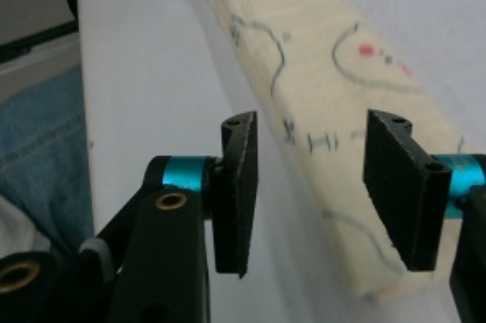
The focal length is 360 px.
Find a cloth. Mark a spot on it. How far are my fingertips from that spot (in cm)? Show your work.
Where the fingertips would meet: pixel (303, 148), depth ≈ 11.2 cm
Cloth: pixel (325, 71), depth ≈ 19.0 cm
Ahead = object depth - fingertip depth = 19.0 - 11.2 = 7.8 cm
Right of the fingertips ≈ 1.8 cm
Down from the fingertips ≈ -3.6 cm
Straight-line distance = sqrt(ahead^2 + right^2 + down^2) = sqrt(7.8^2 + 1.8^2 + (-3.6)^2) = 8.8 cm
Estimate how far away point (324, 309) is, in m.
0.135
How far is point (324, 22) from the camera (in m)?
0.212
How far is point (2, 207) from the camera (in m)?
0.281
